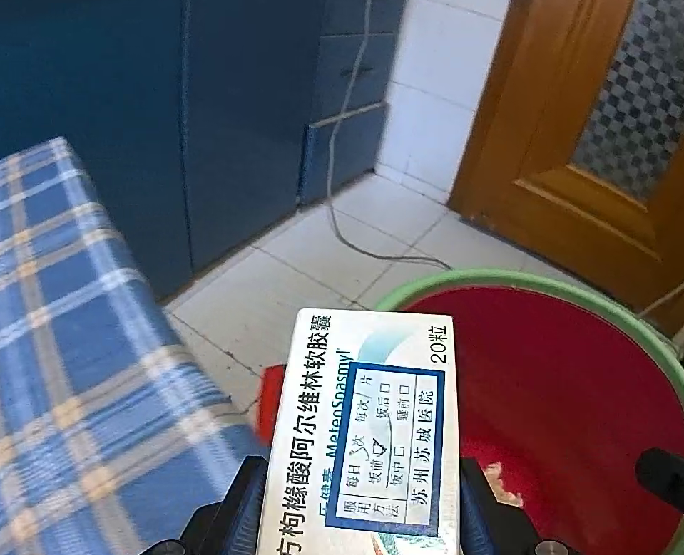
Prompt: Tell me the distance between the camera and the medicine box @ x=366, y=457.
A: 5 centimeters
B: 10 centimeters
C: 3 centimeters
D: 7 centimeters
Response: B

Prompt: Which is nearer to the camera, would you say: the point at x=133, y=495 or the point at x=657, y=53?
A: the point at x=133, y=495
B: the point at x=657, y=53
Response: A

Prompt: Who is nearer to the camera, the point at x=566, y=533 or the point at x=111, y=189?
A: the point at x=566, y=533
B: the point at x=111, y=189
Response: A

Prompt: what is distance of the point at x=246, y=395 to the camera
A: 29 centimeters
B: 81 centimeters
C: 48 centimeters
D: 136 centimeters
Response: B

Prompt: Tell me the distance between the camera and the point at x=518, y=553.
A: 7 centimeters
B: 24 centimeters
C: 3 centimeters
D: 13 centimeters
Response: A

